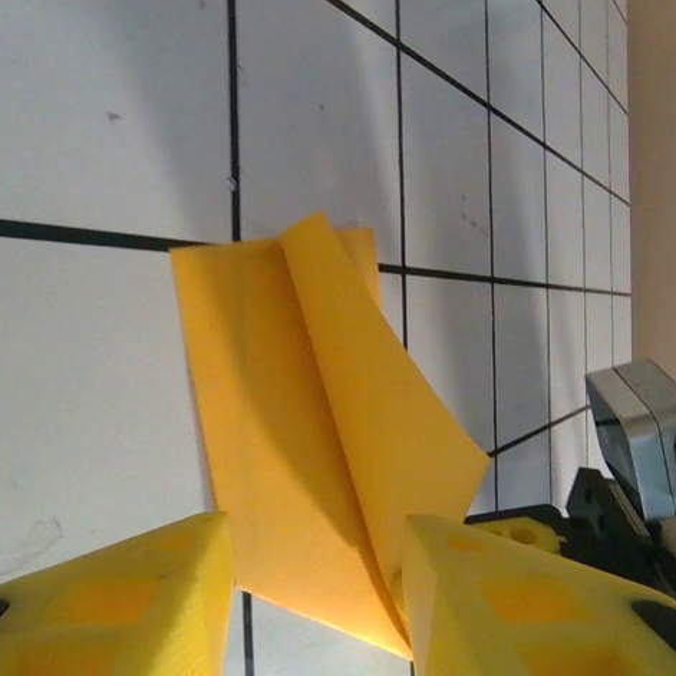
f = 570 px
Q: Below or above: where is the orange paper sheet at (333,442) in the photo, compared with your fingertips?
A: above
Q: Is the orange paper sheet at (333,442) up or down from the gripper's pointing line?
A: down
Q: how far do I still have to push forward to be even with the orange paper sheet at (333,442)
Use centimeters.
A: 9.9
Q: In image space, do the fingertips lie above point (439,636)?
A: yes
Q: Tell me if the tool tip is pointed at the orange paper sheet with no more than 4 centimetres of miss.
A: no
